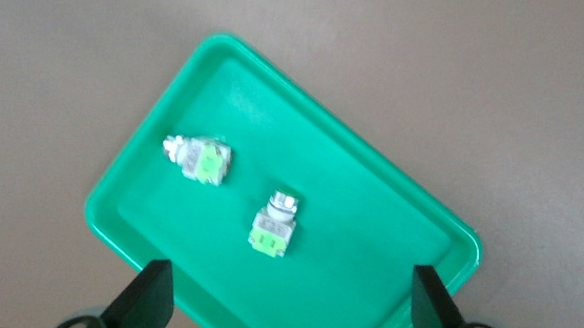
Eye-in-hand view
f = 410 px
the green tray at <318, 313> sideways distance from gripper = right: 1 centimetre
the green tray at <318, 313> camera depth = 42 centimetres
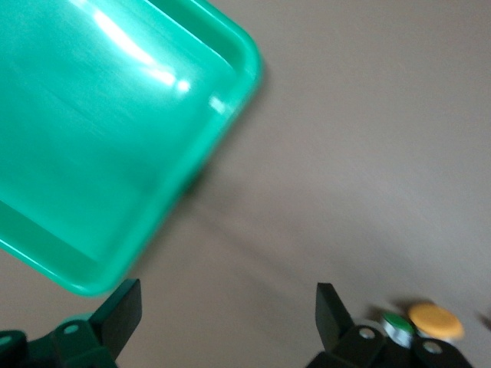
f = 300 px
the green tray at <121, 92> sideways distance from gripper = left: 9 centimetres
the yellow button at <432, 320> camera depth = 26 centimetres
